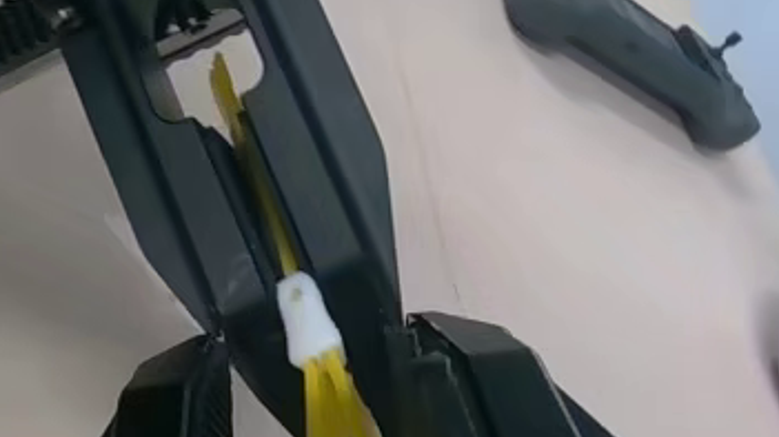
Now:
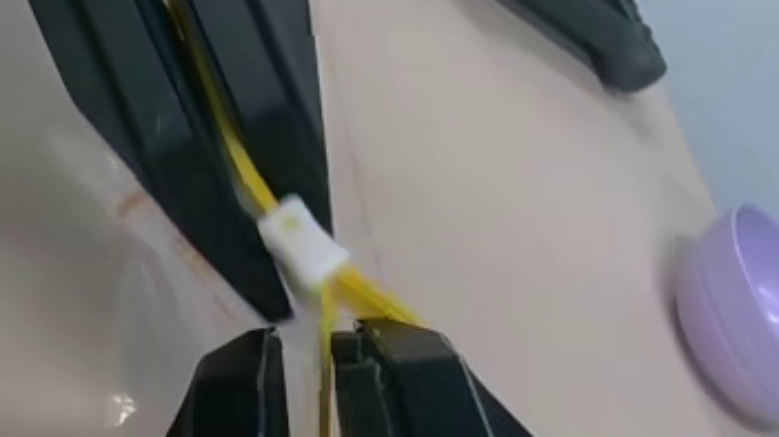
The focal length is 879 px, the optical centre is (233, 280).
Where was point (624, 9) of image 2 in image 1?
[713, 69]
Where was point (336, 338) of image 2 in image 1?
on the gripper
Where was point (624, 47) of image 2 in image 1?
[715, 107]
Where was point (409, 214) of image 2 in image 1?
[498, 281]
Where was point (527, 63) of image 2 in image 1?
[613, 125]
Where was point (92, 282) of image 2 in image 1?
hidden
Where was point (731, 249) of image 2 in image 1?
out of view
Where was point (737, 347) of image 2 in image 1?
out of view
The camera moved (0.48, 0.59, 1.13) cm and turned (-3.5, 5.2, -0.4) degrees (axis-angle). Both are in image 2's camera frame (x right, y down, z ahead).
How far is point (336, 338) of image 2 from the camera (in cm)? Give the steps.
Match in image 1: it moves with the camera, so can't triangulate
Depth by eye ≈ 8.9 cm
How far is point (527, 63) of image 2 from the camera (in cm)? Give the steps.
Match in image 1: (613, 125)
Lens distortion: small
Corrected for the turn = (613, 125) rotated by (3.5, -5.2, 0.4) degrees = (527, 78)
Disparity in y = 78 − 63 = 15 px
Pixels from centre = 78 − 280 = -202 px
Depth = (focal length × move down − pixels from centre × move ahead) ÷ disparity = (879 × 0.59 − (-202) × 1.13) ÷ 15 = (518.61 − (-228.26)) ÷ 15 = 746.87 ÷ 15 = 49.8 cm
